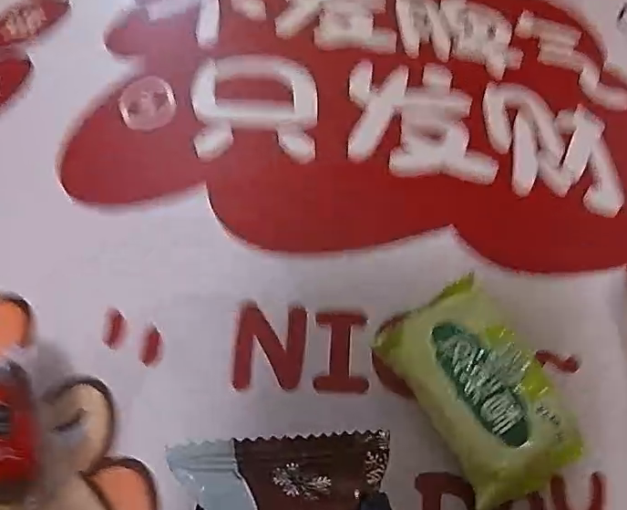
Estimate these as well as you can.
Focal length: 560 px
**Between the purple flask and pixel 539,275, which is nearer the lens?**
Can't see any purple flask.

**Find a green packet and give the pixel.**
480,390

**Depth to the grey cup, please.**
Grey cup not visible.

**please estimate depth for pixel 326,404**
168 mm.

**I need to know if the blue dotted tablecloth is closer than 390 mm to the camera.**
Not in view.

**What's the depth to pixel 366,169?**
228 mm.

